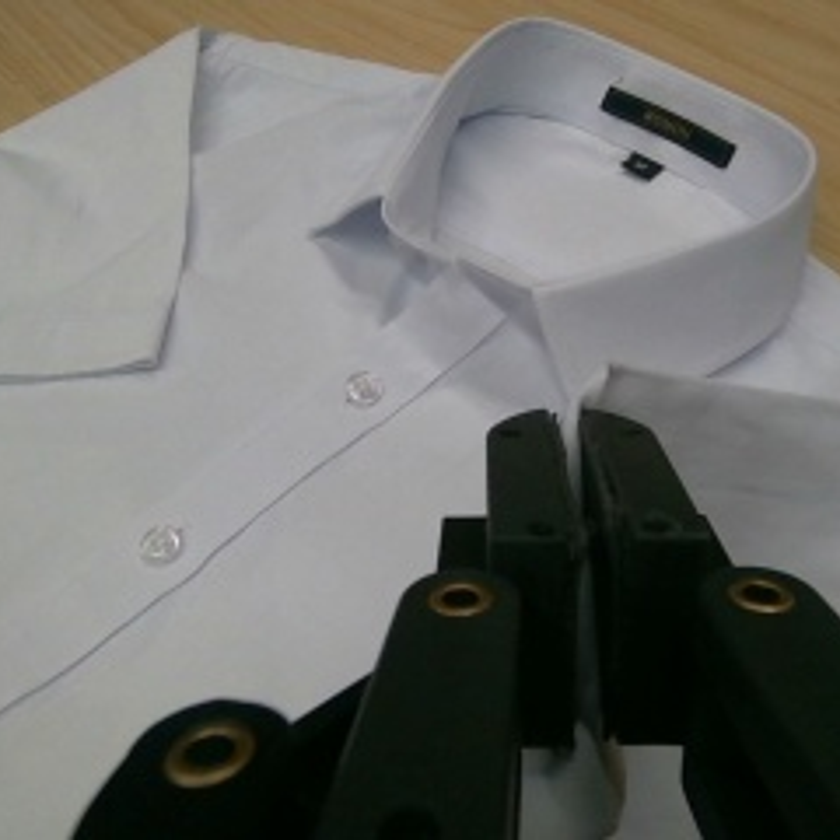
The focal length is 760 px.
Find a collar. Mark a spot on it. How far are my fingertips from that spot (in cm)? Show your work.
Where the fingertips would meet: pixel (555, 478), depth ≈ 11.2 cm
Collar: pixel (670, 313), depth ≈ 22.5 cm
Ahead = object depth - fingertip depth = 22.5 - 11.2 = 11.3 cm
Right of the fingertips ≈ 4.3 cm
Down from the fingertips ≈ -4.1 cm
Total distance = sqrt(ahead^2 + right^2 + down^2) = sqrt(11.3^2 + 4.3^2 + (-4.1)^2) = 12.8 cm
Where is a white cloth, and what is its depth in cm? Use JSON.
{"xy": [180, 320], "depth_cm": 26.3}
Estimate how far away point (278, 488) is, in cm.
22.3
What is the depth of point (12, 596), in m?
0.206
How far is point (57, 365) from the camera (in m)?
0.252
